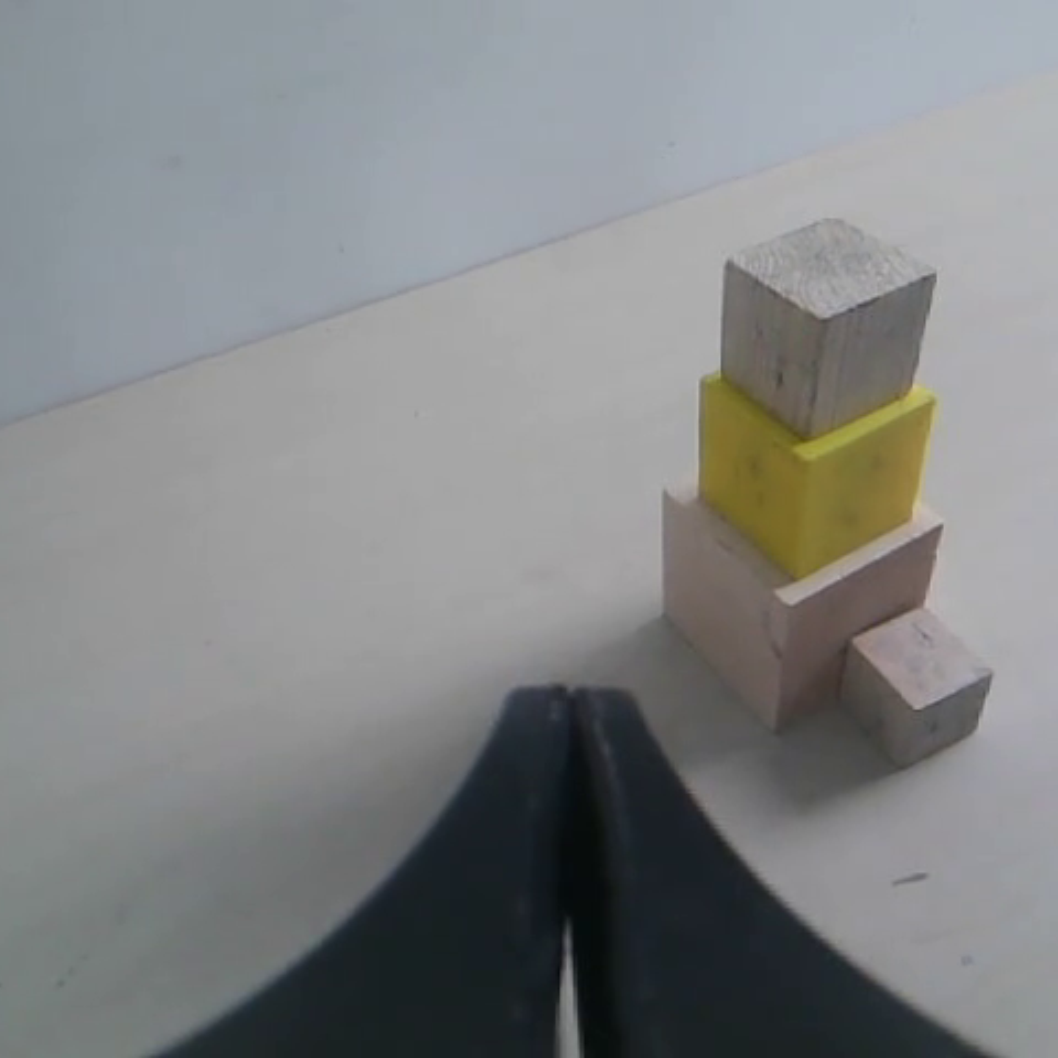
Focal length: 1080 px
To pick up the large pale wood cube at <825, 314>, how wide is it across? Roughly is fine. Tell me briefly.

The large pale wood cube at <825, 314>: about 6 centimetres.

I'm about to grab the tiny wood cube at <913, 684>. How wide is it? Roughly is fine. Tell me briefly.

About 5 centimetres.

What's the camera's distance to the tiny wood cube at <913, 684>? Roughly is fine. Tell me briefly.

Depth: 39 centimetres.

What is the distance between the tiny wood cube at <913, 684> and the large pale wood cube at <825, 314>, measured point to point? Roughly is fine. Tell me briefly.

I'd say 15 centimetres.

